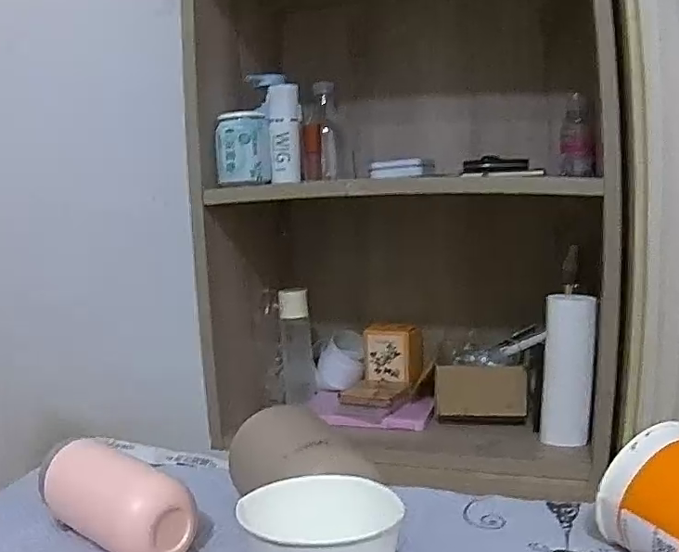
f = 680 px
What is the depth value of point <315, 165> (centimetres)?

87.7 centimetres

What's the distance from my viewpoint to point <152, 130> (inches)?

49.2 inches

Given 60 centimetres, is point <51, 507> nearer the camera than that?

yes

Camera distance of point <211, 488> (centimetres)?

50.1 centimetres

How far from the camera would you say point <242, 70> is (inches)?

36.4 inches

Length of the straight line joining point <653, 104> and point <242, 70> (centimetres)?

54.7 centimetres

